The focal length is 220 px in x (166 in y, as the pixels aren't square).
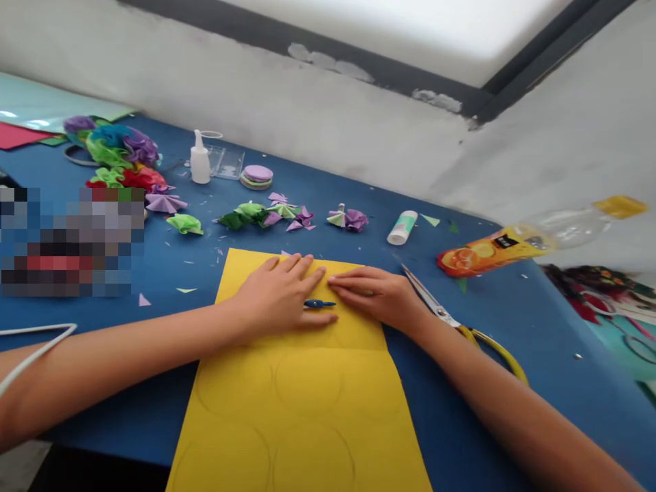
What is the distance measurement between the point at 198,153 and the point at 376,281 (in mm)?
342

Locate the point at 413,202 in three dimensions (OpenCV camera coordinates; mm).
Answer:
(188, -135, 569)

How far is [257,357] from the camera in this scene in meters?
0.209

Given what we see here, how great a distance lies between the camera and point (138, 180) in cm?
24.9

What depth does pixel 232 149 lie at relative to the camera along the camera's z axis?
422 millimetres

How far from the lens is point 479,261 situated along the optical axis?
0.390 m

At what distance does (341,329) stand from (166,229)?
0.935ft

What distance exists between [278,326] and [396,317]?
0.441 feet

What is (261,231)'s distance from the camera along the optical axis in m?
0.323

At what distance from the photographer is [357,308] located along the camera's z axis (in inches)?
11.39

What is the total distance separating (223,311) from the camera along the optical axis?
0.182m

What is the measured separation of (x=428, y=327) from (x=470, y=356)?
0.162ft

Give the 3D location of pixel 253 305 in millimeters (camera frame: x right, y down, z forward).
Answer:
(-74, 78, 202)

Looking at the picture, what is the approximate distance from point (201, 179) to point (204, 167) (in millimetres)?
27

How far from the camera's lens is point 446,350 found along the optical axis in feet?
0.868

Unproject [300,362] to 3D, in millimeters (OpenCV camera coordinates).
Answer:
(-31, 159, 224)

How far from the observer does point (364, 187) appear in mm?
532

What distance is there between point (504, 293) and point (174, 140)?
2.414ft
